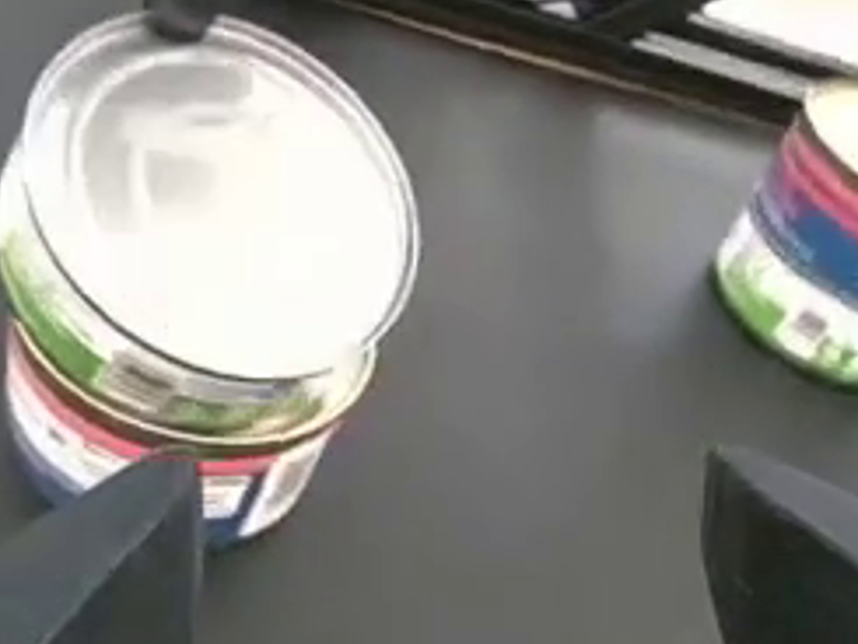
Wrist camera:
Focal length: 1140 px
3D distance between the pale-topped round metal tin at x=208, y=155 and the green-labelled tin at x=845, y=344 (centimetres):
25.5
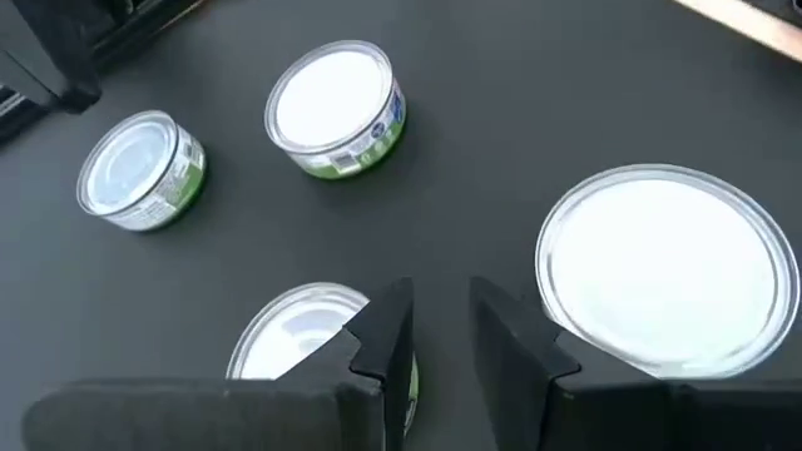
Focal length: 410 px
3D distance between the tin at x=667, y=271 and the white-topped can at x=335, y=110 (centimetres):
18.5
